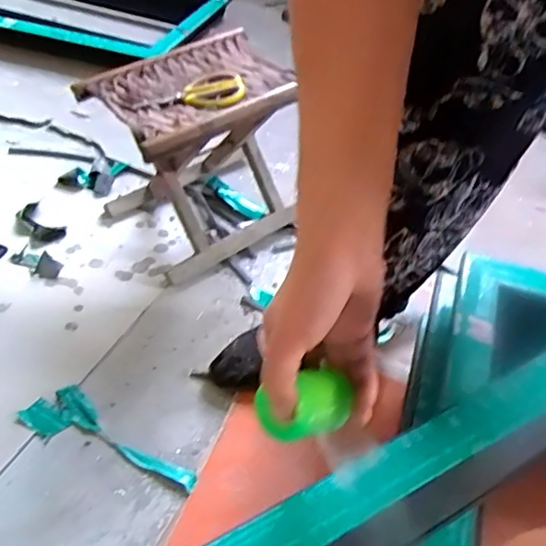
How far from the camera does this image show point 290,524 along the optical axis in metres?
0.408

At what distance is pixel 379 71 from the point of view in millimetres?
334

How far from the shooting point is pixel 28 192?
1.080 metres

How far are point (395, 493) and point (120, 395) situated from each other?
0.479 m

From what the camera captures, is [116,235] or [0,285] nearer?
[0,285]

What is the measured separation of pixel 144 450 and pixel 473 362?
426mm

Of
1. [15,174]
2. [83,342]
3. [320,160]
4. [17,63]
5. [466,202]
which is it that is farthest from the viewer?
[17,63]

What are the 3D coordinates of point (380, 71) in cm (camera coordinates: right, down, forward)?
(6.5, -12.1, 33.5)

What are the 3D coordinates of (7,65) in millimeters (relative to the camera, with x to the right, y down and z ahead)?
(-694, -544, 1457)

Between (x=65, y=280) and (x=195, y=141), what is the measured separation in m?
0.342

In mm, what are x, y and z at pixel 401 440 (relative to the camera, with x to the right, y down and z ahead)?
(105, 137, 456)

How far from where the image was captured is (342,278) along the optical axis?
0.348 meters

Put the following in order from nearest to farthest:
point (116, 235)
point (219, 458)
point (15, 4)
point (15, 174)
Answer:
point (219, 458)
point (116, 235)
point (15, 174)
point (15, 4)

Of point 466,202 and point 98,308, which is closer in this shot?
point 466,202

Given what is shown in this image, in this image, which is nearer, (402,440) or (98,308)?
(402,440)

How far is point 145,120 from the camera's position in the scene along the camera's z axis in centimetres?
81.9

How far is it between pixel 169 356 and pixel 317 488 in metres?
0.456

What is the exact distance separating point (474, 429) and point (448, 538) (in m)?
0.094

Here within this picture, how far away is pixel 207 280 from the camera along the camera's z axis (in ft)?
3.133

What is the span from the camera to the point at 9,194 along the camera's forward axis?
1.063m

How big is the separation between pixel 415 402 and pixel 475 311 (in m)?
0.126

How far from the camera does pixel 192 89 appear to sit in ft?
2.797

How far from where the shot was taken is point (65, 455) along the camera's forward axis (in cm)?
72.3
